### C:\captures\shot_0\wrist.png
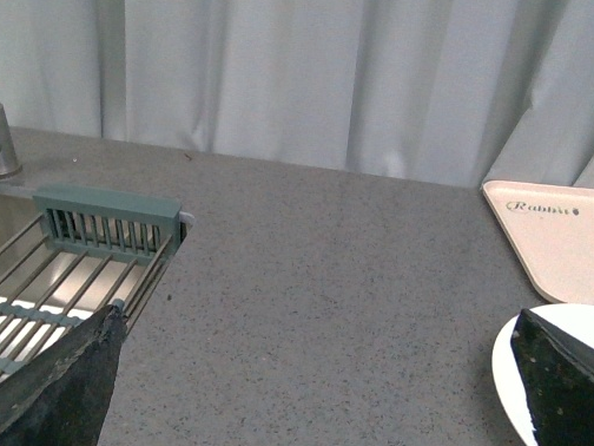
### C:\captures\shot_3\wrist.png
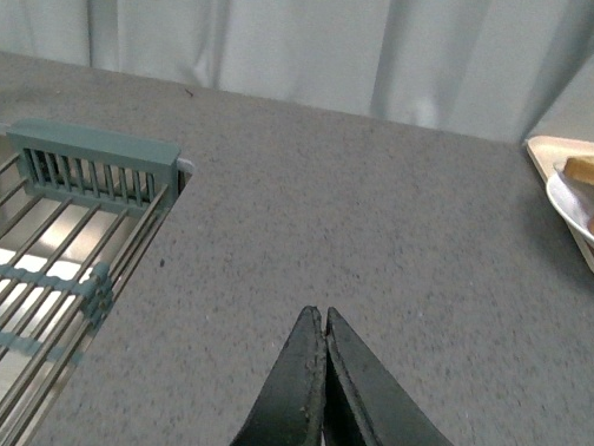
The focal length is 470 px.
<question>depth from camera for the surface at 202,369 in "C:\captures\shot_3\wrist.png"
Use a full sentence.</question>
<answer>The distance from the camera to the surface at 202,369 in "C:\captures\shot_3\wrist.png" is 30.3 centimeters.</answer>
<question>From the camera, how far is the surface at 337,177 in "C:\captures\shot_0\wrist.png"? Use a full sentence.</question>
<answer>From the look of it, the surface at 337,177 in "C:\captures\shot_0\wrist.png" is 70.2 centimeters from the camera.</answer>
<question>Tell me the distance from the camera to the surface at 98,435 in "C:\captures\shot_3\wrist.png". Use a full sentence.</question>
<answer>From the lens, the surface at 98,435 in "C:\captures\shot_3\wrist.png" is about 25.9 centimeters away.</answer>
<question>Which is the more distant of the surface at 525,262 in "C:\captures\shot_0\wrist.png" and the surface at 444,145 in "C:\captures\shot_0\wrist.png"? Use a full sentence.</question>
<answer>Of the surface at 525,262 in "C:\captures\shot_0\wrist.png" and the surface at 444,145 in "C:\captures\shot_0\wrist.png", the one farther from the camera is the surface at 444,145 in "C:\captures\shot_0\wrist.png".</answer>
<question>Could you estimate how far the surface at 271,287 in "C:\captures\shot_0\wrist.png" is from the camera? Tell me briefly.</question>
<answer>The surface at 271,287 in "C:\captures\shot_0\wrist.png" sits 47.3 centimeters from the camera.</answer>
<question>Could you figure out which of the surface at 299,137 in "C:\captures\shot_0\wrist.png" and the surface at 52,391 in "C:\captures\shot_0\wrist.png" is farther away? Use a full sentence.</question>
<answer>Of the pair the surface at 299,137 in "C:\captures\shot_0\wrist.png" and the surface at 52,391 in "C:\captures\shot_0\wrist.png", the one farther out is the surface at 299,137 in "C:\captures\shot_0\wrist.png".</answer>
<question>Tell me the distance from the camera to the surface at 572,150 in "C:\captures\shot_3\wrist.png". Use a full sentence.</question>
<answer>The photo places the surface at 572,150 in "C:\captures\shot_3\wrist.png" at a depth of 60.6 centimeters.</answer>
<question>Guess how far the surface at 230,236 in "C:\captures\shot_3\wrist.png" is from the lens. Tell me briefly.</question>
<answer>The surface at 230,236 in "C:\captures\shot_3\wrist.png" sits 41.1 centimeters from the camera.</answer>
